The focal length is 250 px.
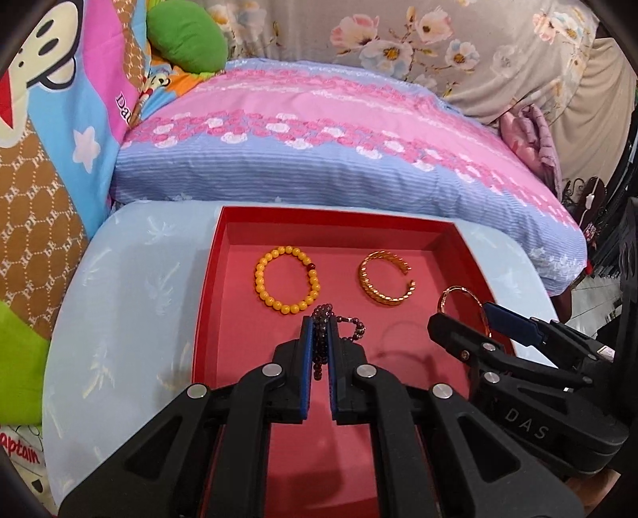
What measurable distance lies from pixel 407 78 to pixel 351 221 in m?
1.001

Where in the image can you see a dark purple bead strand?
[323, 319]

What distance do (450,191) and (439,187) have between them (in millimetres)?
24

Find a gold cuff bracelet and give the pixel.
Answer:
(369, 287)

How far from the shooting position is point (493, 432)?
0.039m

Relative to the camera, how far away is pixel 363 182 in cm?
31.4

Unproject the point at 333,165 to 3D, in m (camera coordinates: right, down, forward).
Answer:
(0.018, -0.120, 0.299)

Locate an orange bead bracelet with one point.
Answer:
(259, 287)

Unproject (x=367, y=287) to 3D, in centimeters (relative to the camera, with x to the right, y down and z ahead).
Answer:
(4.3, 2.6, 21.8)

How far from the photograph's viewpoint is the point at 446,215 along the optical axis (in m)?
0.353

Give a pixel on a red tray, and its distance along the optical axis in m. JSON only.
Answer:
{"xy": [215, 256], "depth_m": 0.169}

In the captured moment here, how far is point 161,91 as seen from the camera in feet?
1.137

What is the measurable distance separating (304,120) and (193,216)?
25.0cm

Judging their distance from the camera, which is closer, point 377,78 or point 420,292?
point 420,292

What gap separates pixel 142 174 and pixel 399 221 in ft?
1.098

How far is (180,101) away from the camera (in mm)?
379

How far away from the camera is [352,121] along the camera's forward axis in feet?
1.338

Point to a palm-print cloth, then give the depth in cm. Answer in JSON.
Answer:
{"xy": [132, 287], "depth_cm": 18.0}

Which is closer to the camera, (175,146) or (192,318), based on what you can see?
(192,318)

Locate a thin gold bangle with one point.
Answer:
(443, 297)

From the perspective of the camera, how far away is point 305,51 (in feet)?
2.318

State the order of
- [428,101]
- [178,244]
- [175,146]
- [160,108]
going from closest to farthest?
[178,244] → [175,146] → [160,108] → [428,101]

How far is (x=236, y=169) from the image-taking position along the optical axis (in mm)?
283
